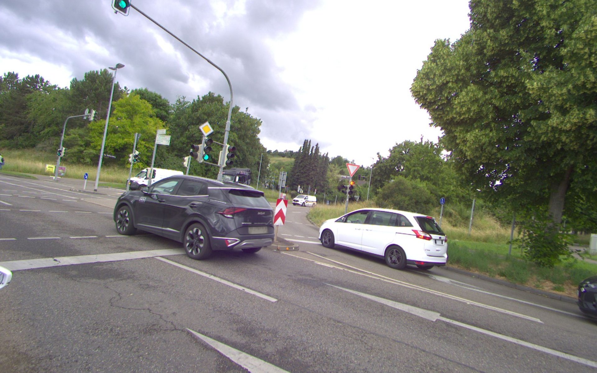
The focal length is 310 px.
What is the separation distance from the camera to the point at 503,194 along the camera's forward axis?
11.8 metres

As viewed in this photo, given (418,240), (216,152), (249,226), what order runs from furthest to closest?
(216,152) → (418,240) → (249,226)

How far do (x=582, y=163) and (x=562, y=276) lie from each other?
3274mm

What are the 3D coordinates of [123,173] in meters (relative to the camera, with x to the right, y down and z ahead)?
(-25.48, -2.96, 44.33)

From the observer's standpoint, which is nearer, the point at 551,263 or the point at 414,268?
the point at 414,268

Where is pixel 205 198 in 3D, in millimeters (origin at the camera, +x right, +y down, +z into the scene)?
(-1961, 70, 6382)

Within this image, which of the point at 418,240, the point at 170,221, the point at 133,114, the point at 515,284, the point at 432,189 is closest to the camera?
the point at 170,221

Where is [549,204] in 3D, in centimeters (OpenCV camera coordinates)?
(868, 32, 1066)

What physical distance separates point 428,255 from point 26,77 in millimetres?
73588

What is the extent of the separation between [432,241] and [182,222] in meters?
6.47

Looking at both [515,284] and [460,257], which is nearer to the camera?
[515,284]

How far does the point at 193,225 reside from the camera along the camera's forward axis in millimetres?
6233

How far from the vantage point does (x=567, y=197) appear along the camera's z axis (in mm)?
10381

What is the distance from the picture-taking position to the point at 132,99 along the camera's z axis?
4828cm

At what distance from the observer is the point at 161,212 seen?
269 inches

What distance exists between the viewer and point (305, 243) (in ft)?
35.7

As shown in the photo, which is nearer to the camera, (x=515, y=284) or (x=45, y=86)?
(x=515, y=284)

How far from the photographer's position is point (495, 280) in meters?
9.36

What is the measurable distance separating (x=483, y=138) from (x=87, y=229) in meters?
11.3

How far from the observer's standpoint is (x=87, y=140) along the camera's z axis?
1738 inches

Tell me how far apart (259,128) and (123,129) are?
80.1 feet

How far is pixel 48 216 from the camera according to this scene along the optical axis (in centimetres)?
870

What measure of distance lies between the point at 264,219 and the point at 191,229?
4.98ft
